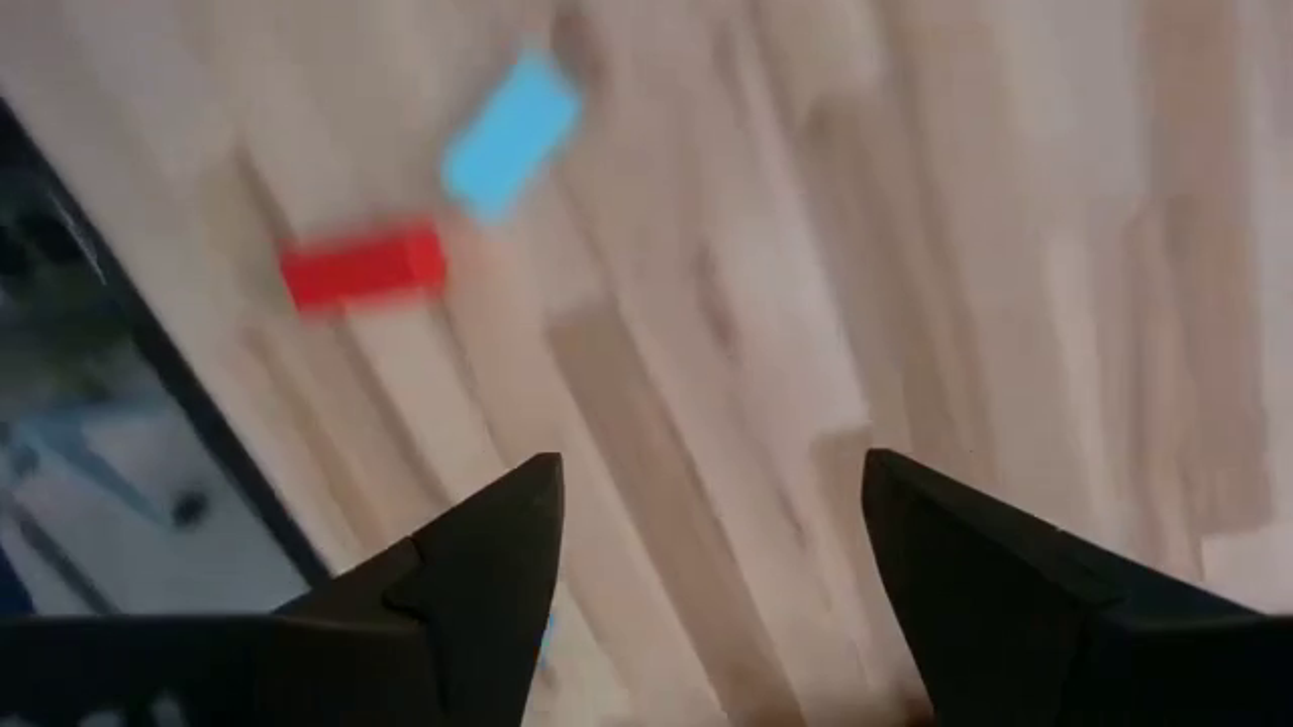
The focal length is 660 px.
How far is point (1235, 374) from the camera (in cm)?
28.9
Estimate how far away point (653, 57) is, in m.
0.26
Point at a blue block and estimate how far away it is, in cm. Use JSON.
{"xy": [500, 150], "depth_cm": 26.8}
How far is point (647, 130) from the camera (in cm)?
27.2
